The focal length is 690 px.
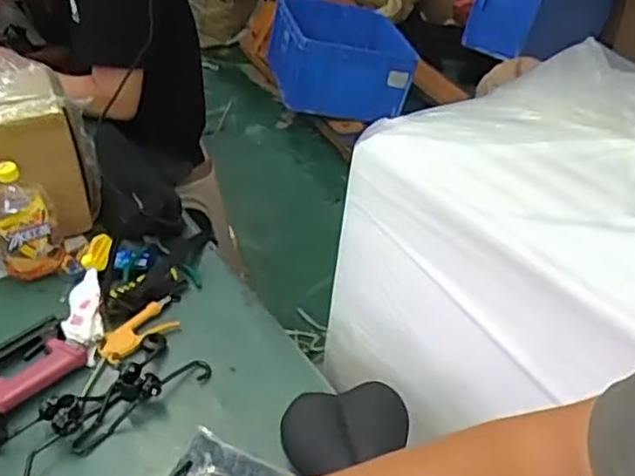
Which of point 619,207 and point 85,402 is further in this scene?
point 85,402

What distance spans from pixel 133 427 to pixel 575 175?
67.3cm

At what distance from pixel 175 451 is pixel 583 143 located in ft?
2.238

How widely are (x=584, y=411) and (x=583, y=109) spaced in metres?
0.685

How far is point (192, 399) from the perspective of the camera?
3.157 feet

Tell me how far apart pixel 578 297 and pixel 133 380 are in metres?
0.578

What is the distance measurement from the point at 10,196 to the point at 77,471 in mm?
448

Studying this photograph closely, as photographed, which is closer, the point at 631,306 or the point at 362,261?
the point at 631,306

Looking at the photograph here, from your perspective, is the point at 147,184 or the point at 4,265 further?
the point at 147,184

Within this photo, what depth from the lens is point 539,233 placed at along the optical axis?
78.0 centimetres

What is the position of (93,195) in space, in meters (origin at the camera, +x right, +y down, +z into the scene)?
(-0.392, -0.074, 1.206)

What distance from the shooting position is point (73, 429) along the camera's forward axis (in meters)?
0.912

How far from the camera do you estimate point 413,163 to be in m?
0.886

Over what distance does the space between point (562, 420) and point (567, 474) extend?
0.124ft

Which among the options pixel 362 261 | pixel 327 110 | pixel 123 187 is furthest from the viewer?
pixel 327 110

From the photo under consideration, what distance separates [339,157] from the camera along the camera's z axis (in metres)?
2.671

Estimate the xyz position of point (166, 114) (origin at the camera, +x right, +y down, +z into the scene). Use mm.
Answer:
(-372, -303, 1688)

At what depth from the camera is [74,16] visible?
61.11 inches

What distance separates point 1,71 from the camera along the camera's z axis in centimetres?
114.2

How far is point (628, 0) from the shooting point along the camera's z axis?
2535 mm

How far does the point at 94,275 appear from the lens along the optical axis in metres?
1.065

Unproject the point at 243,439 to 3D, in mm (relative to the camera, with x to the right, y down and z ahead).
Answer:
(-97, 267, 907)

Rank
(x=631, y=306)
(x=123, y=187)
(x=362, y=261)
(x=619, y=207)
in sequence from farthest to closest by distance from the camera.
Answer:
(x=123, y=187) > (x=362, y=261) > (x=619, y=207) > (x=631, y=306)
